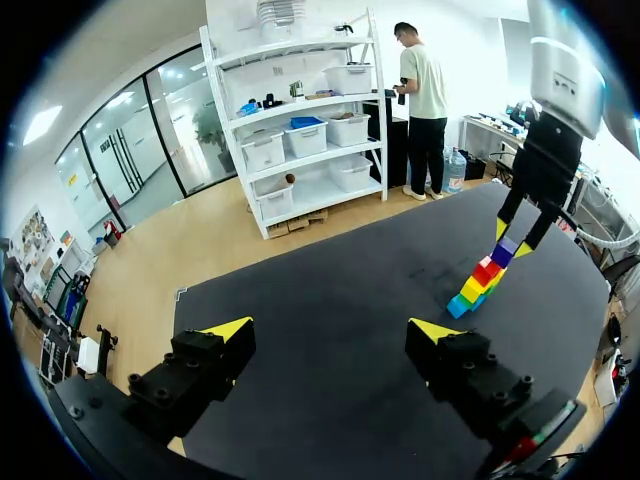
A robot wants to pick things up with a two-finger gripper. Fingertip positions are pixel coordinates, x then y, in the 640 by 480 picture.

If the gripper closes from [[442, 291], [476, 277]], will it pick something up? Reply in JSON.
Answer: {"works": false, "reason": "finger_hits_object"}

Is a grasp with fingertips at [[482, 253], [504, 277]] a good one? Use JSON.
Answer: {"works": true}

